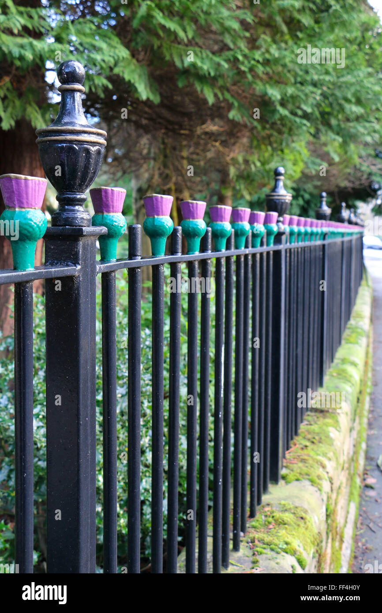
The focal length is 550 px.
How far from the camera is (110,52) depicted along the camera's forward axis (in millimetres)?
4223

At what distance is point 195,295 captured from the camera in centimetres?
180

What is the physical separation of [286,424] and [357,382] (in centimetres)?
240

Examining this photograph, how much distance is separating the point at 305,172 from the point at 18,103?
38.9 ft

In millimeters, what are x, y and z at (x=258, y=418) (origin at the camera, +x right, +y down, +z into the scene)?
(344, 573, 2807)

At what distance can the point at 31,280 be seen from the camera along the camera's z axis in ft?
3.38

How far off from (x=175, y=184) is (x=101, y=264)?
26.8 feet

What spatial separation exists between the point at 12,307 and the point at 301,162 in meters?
6.99

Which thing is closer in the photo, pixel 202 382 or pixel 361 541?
pixel 202 382

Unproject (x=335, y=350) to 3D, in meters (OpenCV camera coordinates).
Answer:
(1.64, 0.50, 6.24)

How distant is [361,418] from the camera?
18.9 ft

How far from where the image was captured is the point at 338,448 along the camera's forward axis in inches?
146

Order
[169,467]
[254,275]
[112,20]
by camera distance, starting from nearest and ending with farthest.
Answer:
[169,467] → [254,275] → [112,20]

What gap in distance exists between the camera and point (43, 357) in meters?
2.99

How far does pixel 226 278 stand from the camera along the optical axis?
2225mm

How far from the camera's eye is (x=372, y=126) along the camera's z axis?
7.66m

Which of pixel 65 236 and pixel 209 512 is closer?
pixel 65 236

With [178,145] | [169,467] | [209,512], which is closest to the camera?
[169,467]

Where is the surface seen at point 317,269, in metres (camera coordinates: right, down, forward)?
(1.07, -0.31, 4.62)

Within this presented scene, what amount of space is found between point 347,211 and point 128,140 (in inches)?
265

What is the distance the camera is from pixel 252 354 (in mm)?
2602

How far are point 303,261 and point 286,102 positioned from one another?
3193 mm

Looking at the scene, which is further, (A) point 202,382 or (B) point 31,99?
(B) point 31,99
